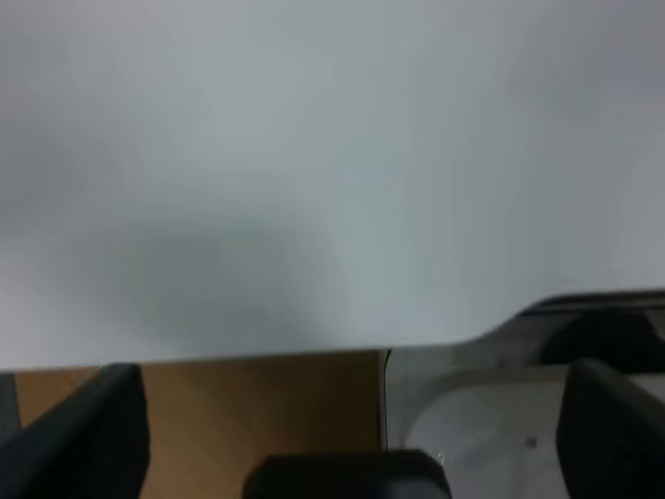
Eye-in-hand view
Input: Estimate the real-world distance between point (350, 27) and point (540, 278). Give it in centimeters. Number only.
Output: 16.4
Input: From the camera, how far is point (98, 261) (centimeters)? Number only.
Output: 34.3
Input: Say the depth of point (516, 61). Give it in centimeters. Number only.
Output: 31.7
